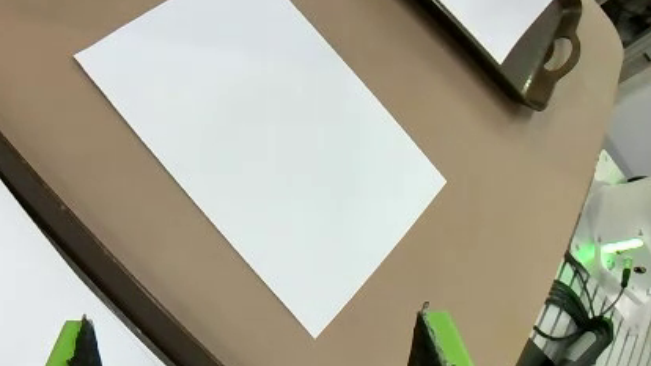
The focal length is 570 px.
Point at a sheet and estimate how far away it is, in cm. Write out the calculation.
Pixel: (227, 82)
Endpoints: (161, 7), (381, 261)
Size in the image = sqrt((381 - 161)**2 + (261 - 7)**2) = 336 px
Actual size ~ 29.3 cm
Distance = focal length * actual size / size in the image = 570 * 29.3 / 336 = 49.7 cm
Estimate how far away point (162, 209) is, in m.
0.423
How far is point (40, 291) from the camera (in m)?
0.366
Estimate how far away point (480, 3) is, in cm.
62.5
